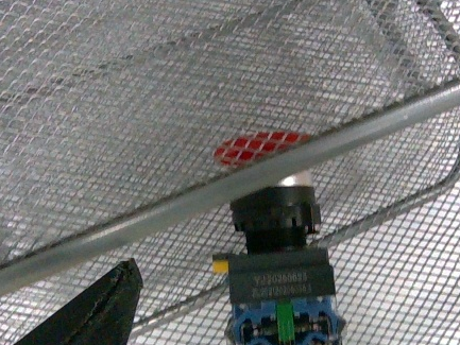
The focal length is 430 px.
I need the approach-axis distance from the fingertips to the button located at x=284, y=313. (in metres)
0.013
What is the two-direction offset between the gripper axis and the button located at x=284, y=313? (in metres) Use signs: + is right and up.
(-0.004, -0.031)
